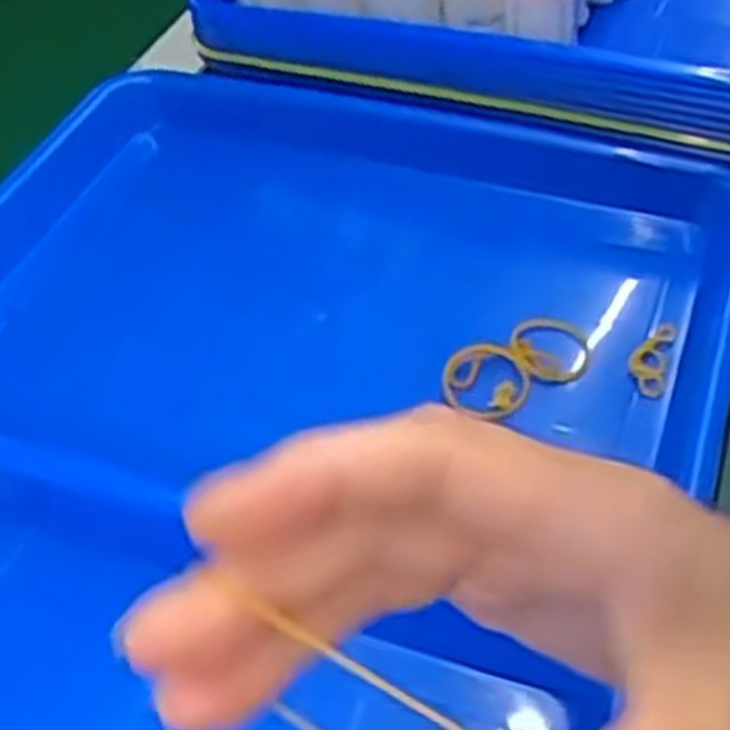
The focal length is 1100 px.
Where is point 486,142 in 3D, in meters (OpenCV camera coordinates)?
(0.056, -0.104, 0.505)

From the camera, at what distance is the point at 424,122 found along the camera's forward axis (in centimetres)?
51.0

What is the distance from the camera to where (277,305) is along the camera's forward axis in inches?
23.86

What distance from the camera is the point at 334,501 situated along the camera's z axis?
0.204m

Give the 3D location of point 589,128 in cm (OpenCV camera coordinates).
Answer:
(10.3, -10.9, 49.8)

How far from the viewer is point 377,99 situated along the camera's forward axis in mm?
520

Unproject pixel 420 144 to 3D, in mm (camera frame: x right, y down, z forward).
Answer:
(26, -104, 513)

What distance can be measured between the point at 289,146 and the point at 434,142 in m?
0.075

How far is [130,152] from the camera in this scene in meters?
0.565

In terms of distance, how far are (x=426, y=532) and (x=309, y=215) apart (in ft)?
1.216

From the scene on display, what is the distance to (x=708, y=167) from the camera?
480 mm

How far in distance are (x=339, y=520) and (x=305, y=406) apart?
0.427m

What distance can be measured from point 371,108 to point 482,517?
13.58 inches

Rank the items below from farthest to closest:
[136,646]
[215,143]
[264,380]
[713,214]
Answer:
[264,380] → [215,143] → [713,214] → [136,646]

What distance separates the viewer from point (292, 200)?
56.5 cm

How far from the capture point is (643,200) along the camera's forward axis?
0.491m

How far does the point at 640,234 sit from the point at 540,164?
58 mm

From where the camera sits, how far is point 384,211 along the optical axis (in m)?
0.548

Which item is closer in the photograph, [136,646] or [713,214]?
[136,646]

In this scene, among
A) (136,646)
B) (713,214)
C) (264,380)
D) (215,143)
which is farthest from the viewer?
(264,380)

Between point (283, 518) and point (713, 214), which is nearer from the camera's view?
point (283, 518)

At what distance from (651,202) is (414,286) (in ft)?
0.449
